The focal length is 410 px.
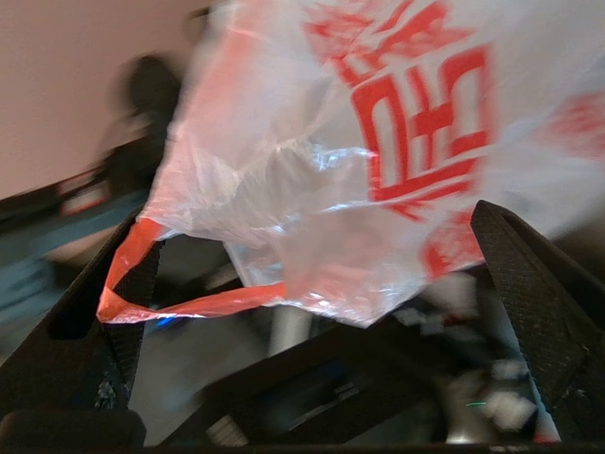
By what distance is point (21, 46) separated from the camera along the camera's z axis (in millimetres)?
643

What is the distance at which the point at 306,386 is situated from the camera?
0.51 m

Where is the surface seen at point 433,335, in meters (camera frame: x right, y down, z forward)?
(0.199, 0.165, 0.630)

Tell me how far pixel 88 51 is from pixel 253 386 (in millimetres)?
633

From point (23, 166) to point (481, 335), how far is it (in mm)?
794

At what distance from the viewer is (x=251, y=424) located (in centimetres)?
45.3

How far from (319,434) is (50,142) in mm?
651

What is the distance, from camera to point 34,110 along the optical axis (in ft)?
2.23

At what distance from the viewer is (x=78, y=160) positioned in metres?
0.74

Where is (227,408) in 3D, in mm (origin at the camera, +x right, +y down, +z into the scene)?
(-86, 206, 461)

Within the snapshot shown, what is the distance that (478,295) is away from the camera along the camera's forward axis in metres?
0.57

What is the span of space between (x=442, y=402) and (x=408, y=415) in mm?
61

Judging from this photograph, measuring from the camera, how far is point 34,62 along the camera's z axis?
0.66m

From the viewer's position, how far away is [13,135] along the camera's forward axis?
0.67 metres

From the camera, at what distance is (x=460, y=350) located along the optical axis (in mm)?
615

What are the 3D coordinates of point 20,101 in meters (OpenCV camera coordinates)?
(-0.473, -0.209, 0.662)
